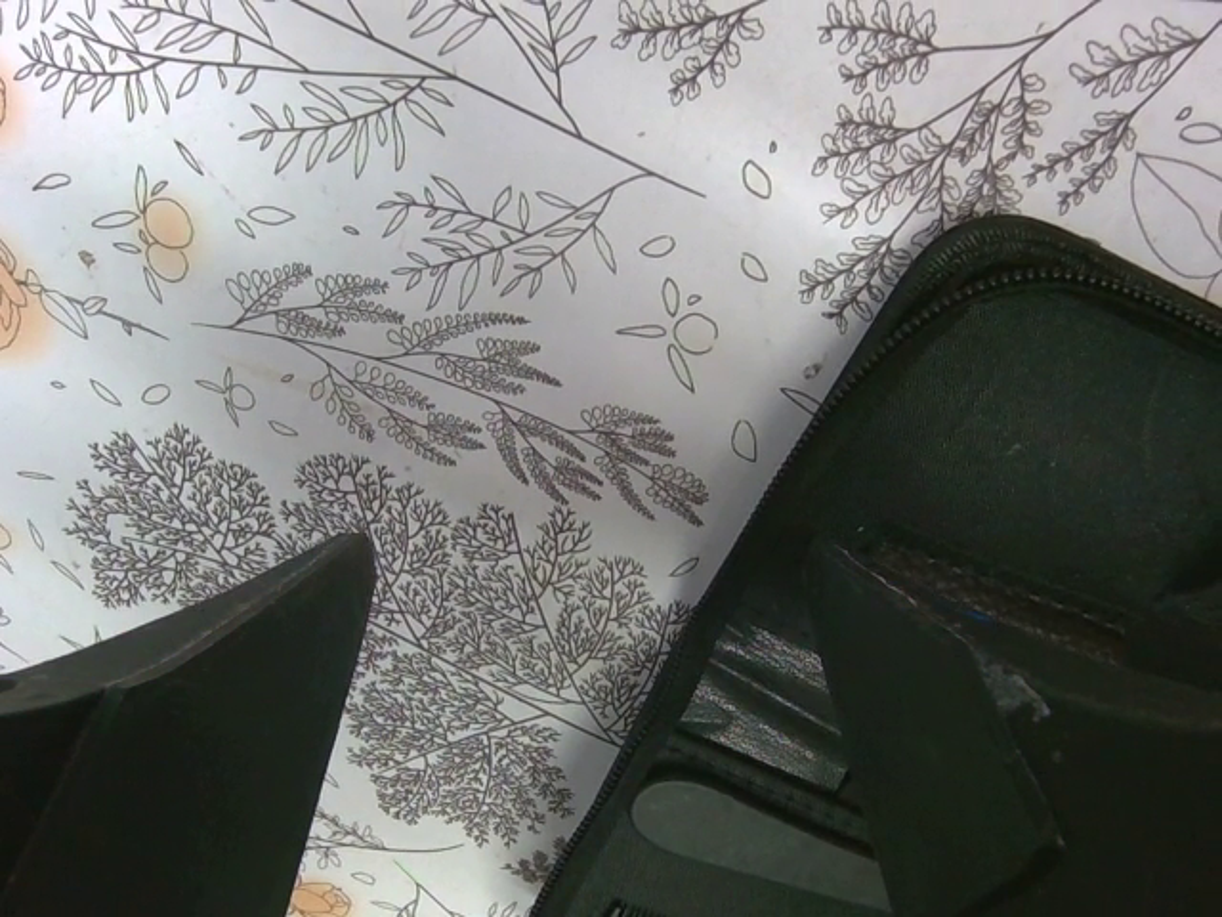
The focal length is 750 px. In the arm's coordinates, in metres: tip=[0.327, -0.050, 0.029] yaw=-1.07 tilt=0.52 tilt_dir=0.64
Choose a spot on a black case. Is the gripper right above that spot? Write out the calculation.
Black case: pixel (986, 533)
Spot straight below the gripper: (595, 526)
Error right in the picture ≈ 0.078 m
Error up in the picture ≈ 0.007 m
Picture right, in the arm's axes = (cos(yaw), sin(yaw)) = (cos(-1.07), sin(-1.07)) = (0.480, -0.877)
Picture up, in the arm's axes = (-sin(yaw), cos(yaw)) = (0.877, 0.480)
Move = error right × picture right + error up × picture up = 0.078 × (0.480, -0.877) + 0.007 × (0.877, 0.480) = (0.044, -0.065) m
Goal = tip + move = (0.327, -0.050) + (0.044, -0.065) = (0.371, -0.115) m
Distance to move = √(0.044² + (-0.065)²) = 0.078 m
Lined up (within 0.02 m)? 0.078 ≥ 0.02, so no
